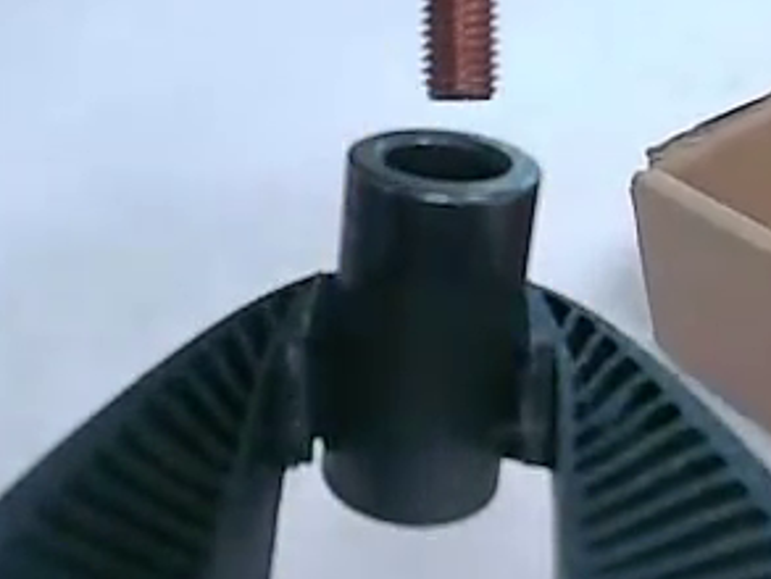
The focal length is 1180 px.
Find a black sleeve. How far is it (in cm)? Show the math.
Position in the image: (432, 319)
Endpoints: (427, 130), (427, 525)
Apparent span = 525 − 130 = 395 px
Actual span ≈ 4.0 cm
Depth = focal length × actual span ÷ apparent span = 1180 × 4.0 ÷ 395 = 11.9 cm
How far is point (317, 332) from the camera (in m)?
0.119
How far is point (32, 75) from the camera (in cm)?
38.6
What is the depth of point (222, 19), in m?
0.407
